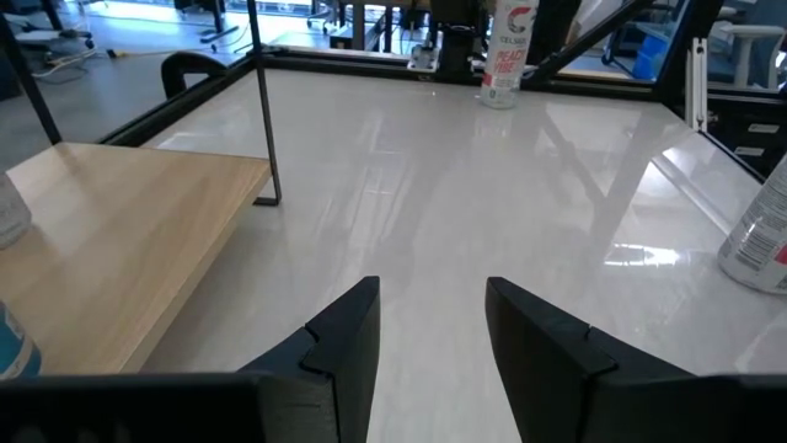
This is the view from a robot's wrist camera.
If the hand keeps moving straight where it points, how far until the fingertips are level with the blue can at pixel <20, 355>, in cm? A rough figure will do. approx. 3cm
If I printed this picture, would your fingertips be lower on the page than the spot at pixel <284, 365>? no
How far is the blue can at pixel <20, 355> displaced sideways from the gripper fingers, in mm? left by 156mm
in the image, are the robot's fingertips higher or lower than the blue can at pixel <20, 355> higher
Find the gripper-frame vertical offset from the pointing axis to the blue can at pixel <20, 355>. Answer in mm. down by 44mm
